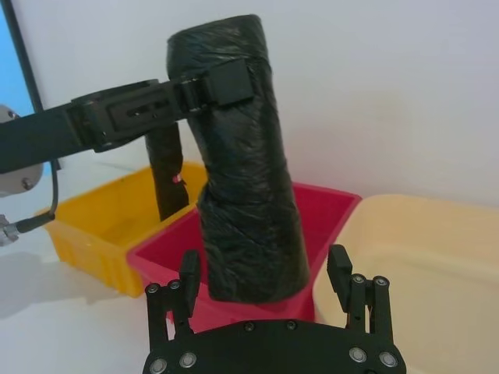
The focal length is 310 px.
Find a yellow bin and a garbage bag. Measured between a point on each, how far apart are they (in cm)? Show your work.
Yellow bin: at (103, 222), depth ≈ 47.6 cm
Garbage bag: at (246, 206), depth ≈ 17.2 cm
Difference in the image plane ≈ 23.1 cm
Depth difference = 47.6 − 17.2 = 30.4 cm
Distance = √(difference in the image plane² + depth difference²) = √(23.1² + 30.4²) = 38.2 cm
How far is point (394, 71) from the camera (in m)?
0.392
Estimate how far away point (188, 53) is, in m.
0.154
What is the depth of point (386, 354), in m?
0.099
